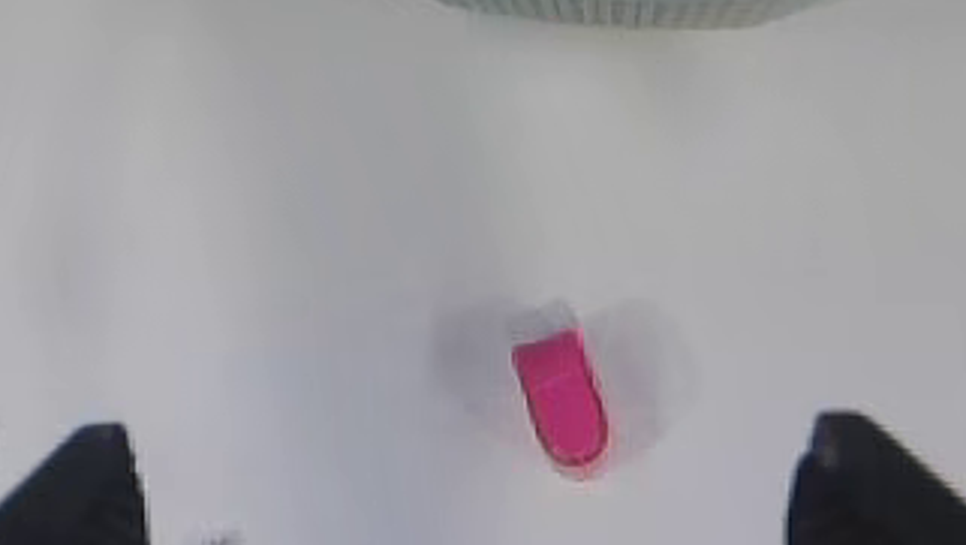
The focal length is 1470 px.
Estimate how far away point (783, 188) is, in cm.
42.6
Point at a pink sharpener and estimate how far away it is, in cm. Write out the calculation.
Pixel: (555, 365)
Opposite edges: (544, 340), (588, 471)
Span in the image = √((588 - 544)² + (471 - 340)²) = 138 px
Physical span ≈ 3.7 cm
Depth = focal length · physical span / span in the image = 1470 · 3.7 / 138 = 39.4 cm
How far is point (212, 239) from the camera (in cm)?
44.0
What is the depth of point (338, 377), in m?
0.429
